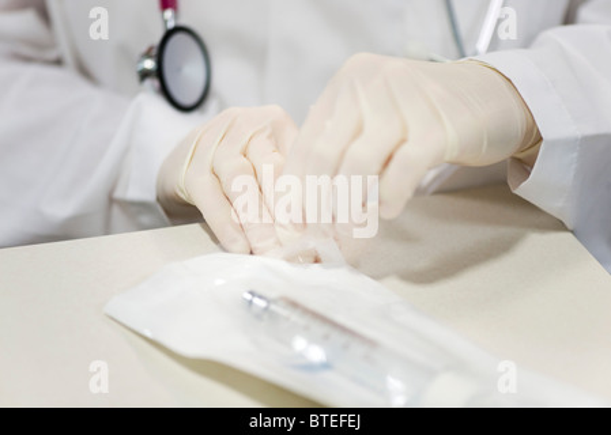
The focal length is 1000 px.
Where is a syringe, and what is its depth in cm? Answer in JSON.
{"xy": [342, 350], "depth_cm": 38.3}
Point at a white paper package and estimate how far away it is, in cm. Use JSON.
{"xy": [325, 336], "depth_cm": 38.8}
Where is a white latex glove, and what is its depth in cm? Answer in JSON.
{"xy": [410, 123], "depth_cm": 43.3}
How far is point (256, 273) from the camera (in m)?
0.430
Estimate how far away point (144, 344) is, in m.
0.408
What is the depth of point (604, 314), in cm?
43.4
